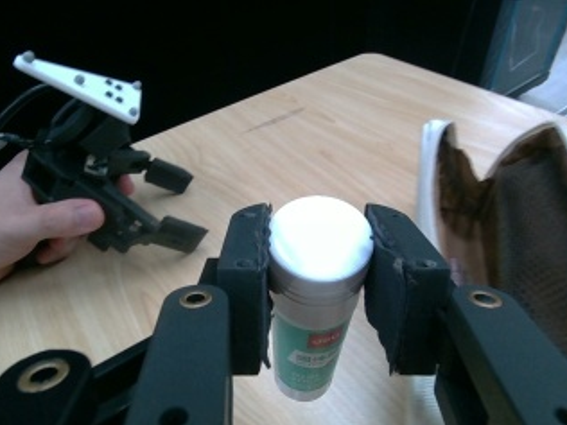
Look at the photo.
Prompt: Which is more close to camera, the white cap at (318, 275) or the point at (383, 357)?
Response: the white cap at (318, 275)

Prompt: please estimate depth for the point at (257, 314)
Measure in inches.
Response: 3.0 inches

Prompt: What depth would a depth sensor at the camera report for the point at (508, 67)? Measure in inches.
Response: 57.5 inches

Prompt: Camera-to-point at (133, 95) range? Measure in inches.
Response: 10.9 inches

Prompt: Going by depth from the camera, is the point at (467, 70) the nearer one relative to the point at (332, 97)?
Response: no

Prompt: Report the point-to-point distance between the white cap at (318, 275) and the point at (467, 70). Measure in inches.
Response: 56.7 inches

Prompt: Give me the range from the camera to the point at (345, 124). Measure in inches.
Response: 17.8 inches

